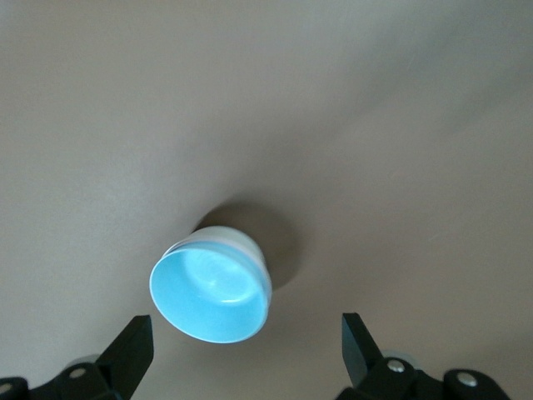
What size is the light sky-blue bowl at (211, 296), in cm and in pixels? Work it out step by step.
True size: about 10.7 cm
Edges: (157, 306), (267, 269)
Size in the image = sqrt((267 - 157)^2 + (306 - 269)^2) = 116 px
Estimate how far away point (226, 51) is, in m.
0.283
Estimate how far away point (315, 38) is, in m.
0.271
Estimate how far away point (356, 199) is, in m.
0.322
